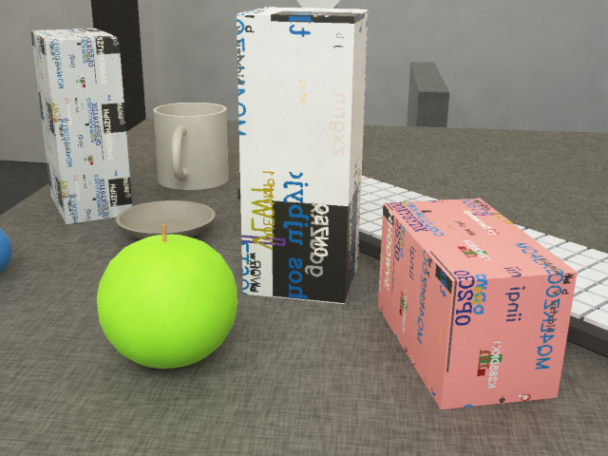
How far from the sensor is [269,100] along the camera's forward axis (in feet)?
1.506

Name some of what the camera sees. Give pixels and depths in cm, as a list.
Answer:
- bowl (167, 215): 65.1 cm

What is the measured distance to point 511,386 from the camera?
38.6cm

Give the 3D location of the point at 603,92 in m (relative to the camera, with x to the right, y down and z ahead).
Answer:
(1.392, -0.629, 3.282)

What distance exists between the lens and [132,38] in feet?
10.576

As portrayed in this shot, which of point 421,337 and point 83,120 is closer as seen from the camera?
point 421,337

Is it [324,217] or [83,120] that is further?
[83,120]

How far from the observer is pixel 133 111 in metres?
3.281

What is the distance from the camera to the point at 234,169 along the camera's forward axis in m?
0.821

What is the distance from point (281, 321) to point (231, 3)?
3.209 m

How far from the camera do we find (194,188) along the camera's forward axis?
747 millimetres

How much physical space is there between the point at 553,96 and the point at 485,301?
3223 millimetres

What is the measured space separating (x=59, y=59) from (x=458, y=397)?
1.410ft

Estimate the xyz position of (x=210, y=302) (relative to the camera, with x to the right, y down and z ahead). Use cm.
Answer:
(-5.2, 4.1, 39.2)

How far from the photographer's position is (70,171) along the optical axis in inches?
24.83

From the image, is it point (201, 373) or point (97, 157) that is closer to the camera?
point (201, 373)

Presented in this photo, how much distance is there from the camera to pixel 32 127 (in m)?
3.877

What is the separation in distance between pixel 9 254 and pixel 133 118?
9.398 feet
